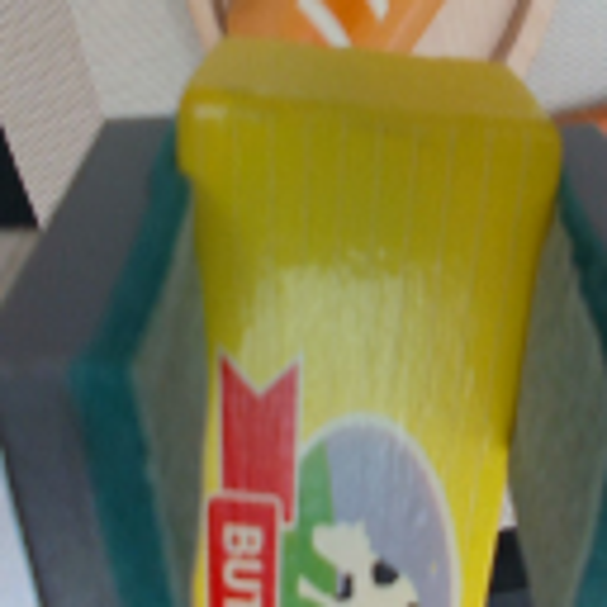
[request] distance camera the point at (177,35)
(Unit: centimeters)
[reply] 21 cm.
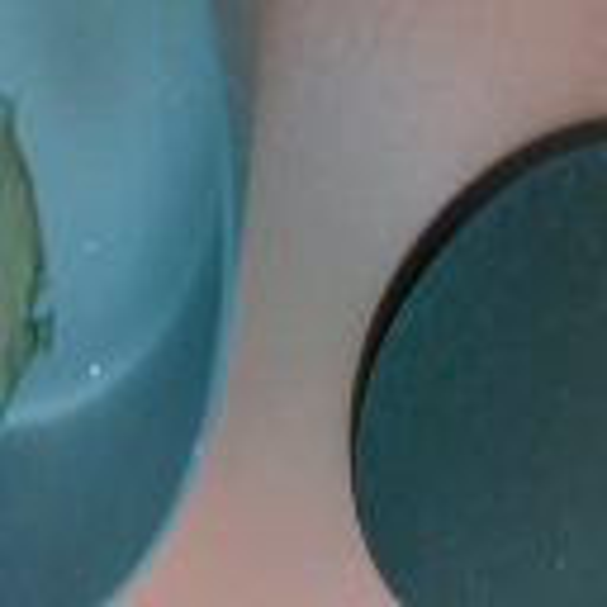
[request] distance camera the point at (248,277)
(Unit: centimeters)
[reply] 15 cm.
